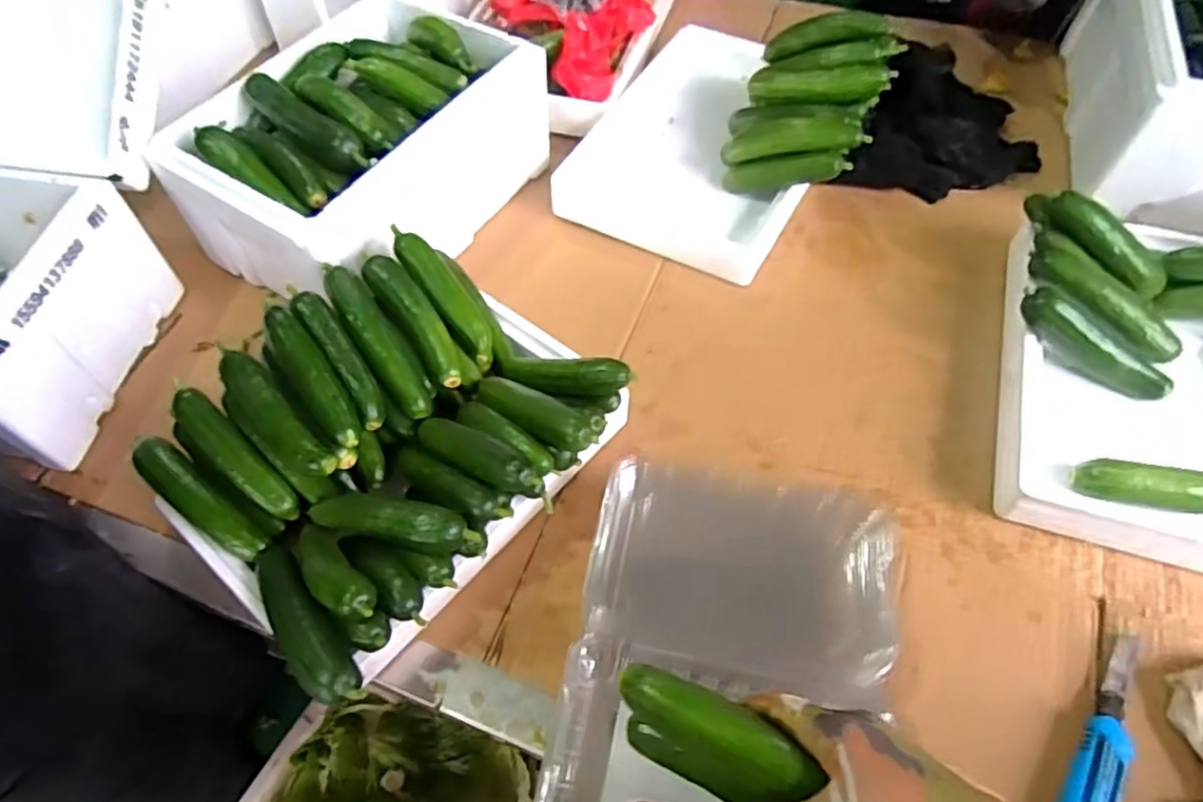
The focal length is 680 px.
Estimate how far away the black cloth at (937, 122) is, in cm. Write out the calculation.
Edge pixels: (849, 159), (1041, 160)
True size ≈ 22.6 cm
Size in the image = √((1041 − 849)² + (160 − 159)²) = 192 px
Depth = focal length × true size ÷ size in the image = 680 × 22.6 ÷ 192 = 80.0 cm
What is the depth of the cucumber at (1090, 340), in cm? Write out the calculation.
Edge pixels: (1024, 296), (1161, 399)
True size ≈ 15.8 cm
Size in the image = √((1161 − 1024)² + (399 − 296)²) = 171 px
Depth = focal length × true size ÷ size in the image = 680 × 15.8 ÷ 171 = 62.8 cm
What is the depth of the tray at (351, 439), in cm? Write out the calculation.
Edge pixels: (621, 360), (303, 691)
True size ≈ 39.1 cm
Size in the image = √((621 − 303)² + (691 − 360)²) = 459 px
Depth = focal length × true size ÷ size in the image = 680 × 39.1 ÷ 459 = 57.9 cm
